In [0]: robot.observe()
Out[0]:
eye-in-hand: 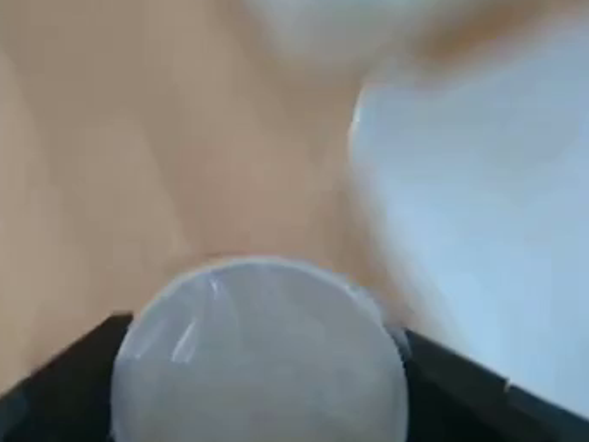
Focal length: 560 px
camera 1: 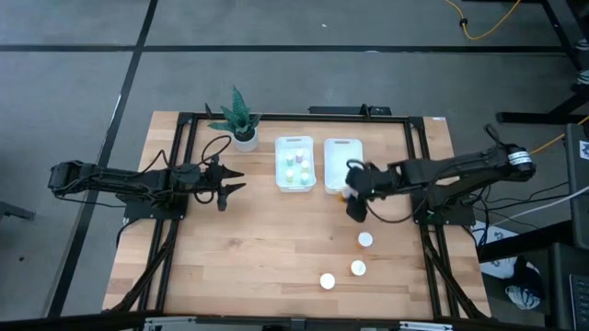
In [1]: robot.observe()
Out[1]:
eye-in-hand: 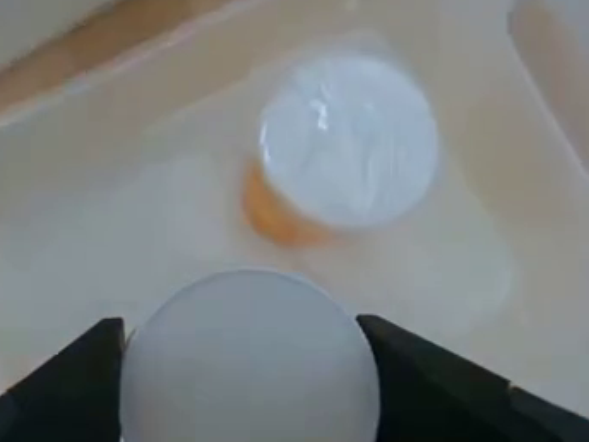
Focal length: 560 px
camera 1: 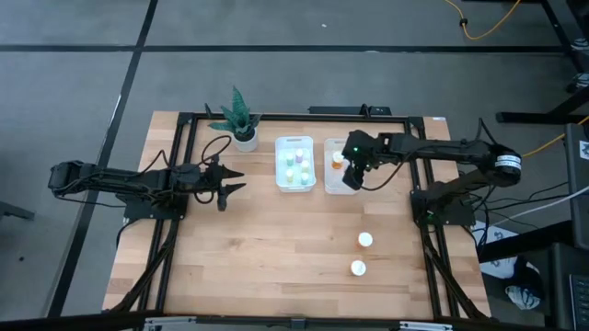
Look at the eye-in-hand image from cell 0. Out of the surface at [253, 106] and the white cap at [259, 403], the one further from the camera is the surface at [253, 106].
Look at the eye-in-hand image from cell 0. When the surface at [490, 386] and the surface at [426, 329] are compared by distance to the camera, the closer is the surface at [490, 386].
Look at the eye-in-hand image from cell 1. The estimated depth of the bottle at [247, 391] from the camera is 8.9 centimetres.
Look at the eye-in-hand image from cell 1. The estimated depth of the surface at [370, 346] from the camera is 10.0 centimetres.
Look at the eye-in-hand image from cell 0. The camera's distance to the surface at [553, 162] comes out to 26.3 centimetres.
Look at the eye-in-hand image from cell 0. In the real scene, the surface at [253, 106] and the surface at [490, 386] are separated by 20.5 centimetres, point to point.
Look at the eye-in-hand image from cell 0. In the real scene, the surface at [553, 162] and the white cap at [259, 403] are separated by 22.1 centimetres, point to point.
